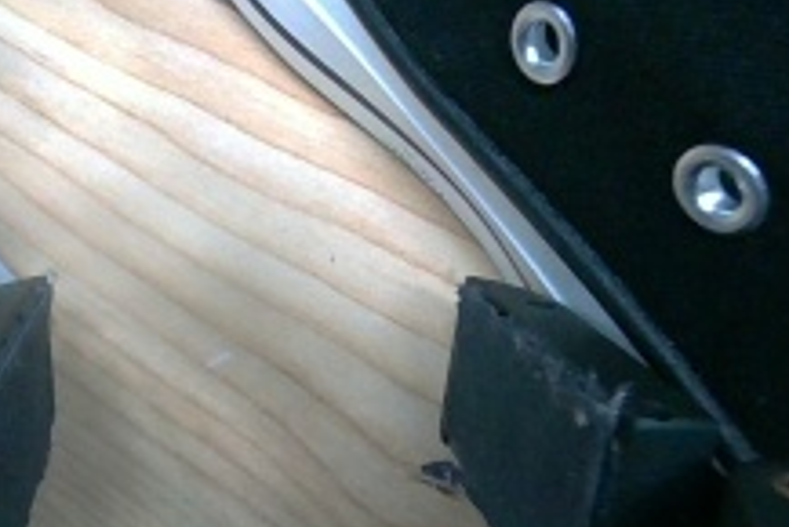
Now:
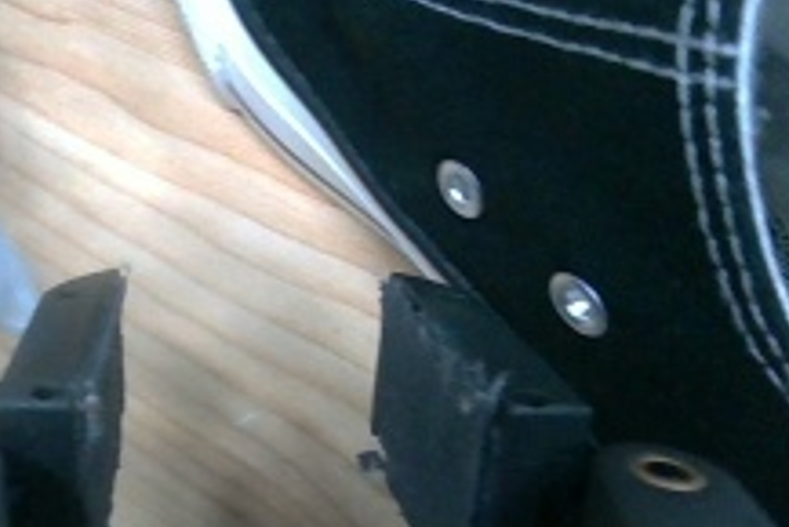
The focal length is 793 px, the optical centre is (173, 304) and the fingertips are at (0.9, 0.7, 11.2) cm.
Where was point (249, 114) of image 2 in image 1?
out of view
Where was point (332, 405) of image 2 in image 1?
[325, 346]
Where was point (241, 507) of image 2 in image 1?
[209, 466]
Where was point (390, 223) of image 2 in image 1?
[421, 117]
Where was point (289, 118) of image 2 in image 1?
out of view
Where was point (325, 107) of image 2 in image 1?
out of view
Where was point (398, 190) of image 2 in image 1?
[441, 62]
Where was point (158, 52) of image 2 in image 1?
out of view
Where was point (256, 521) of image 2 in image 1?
[226, 484]
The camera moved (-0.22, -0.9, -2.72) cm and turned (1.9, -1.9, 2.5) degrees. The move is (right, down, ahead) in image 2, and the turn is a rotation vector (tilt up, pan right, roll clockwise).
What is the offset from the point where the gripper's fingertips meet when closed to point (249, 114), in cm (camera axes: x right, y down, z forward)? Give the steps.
Match in image 1: out of view, so can't triangulate
Estimated depth ≈ 16.9 cm
Right of the camera = (x - centre x) · depth / focal length = (249 - 173) · 16.9 / 793 = 1.6 cm
Down from the camera = (y - centre y) · depth / focal length = (114 - 304) · 16.9 / 793 = -4.0 cm
Offset = (right, down, depth) - fingertips = (1.6, -4.0, 16.9) - (0.9, 0.7, 11.2) = (0.7, -4.7, 5.7) cm
Would closing now pinch that exact spot? no
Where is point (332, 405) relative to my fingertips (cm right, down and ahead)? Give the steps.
Match in image 1: (325, 346)
Lens distortion: small
Without the rotation = (325, 346) rotated by (-1.9, 1.9, -2.5) degrees = (355, 365)
Disparity in y = 365 - 405 = -40 px
Pixels from centre = 365 - 304 = 61 px
Depth = (focal length · move down - pixels from centre · move ahead) / disparity = (793 · (-0.9) - 61 · (-2.72)) / (-40) = (-713.7 - (-165.92)) / (-40) = -547.78 / (-40) = 13.7 cm
Right of the camera = (x - centre x) · depth / focal length = (332 - 173) · 13.7 / 793 = 2.7 cm
Down from the camera = (y - centre y) · depth / focal length = (405 - 304) · 13.7 / 793 = 1.7 cm
Offset = (right, down, depth) - fingertips = (2.7, 1.7, 13.7) - (0.9, 0.7, 11.2) = (1.8, 1.0, 2.5) cm
Would closing now pinch that exact spot? no
